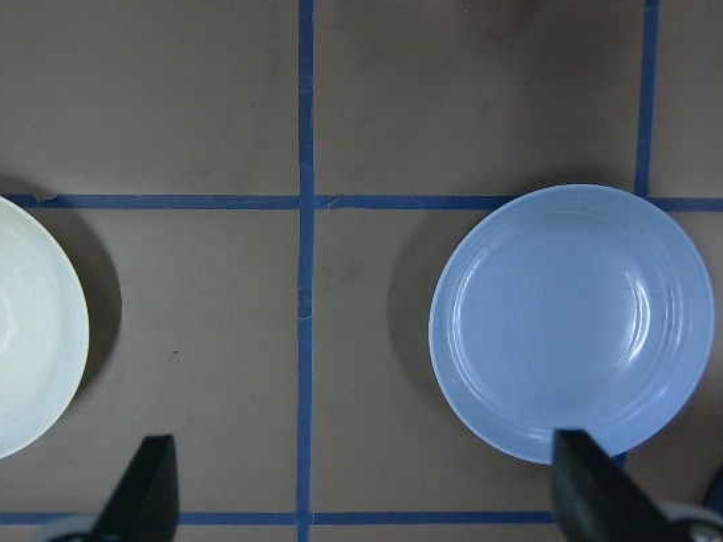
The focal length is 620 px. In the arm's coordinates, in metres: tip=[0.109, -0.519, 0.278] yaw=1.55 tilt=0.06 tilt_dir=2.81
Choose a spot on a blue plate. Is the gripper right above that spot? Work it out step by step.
Blue plate: at (572, 313)
Where the gripper would land: (325, 282)
Gap right in the picture: about 0.179 m
Gap up in the picture: about -0.028 m
Picture right, in the arm's axes = (cos(yaw), sin(yaw)) = (cos(1.55), sin(1.55)) = (0.021, 1.000)
Picture up, in the arm's axes = (-sin(yaw), cos(yaw)) = (-1.000, 0.021)
Move = gap right * picture right + gap up * picture up = 0.179 * (0.021, 1.000) + (-0.028) * (-1.000, 0.021) = (0.032, 0.178) m
Goal = tip + move = (0.109, -0.519) + (0.032, 0.178) = (0.141, -0.341) m
Distance to move = sqrt(0.032^2 + 0.178^2) = 0.181 m
Lined up (within 0.02 m)? 0.181 >= 0.02, so no
